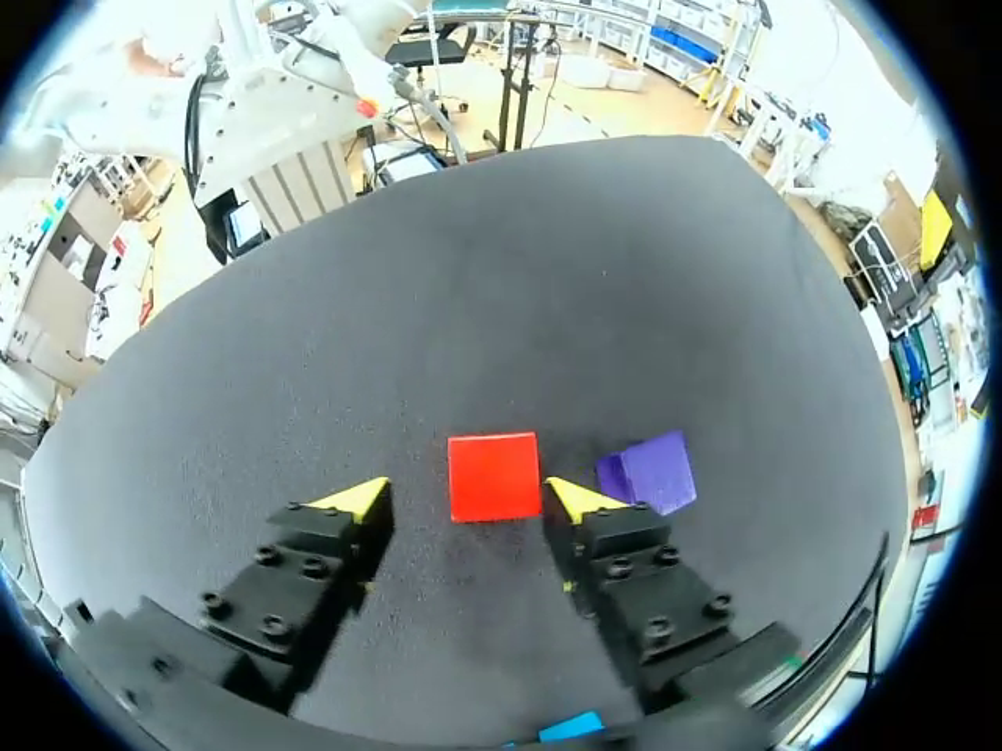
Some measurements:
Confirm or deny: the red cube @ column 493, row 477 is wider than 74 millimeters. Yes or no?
no
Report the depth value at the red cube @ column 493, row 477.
Roughly 106 millimeters from the viewpoint.
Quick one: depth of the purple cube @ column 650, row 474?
106 millimeters.
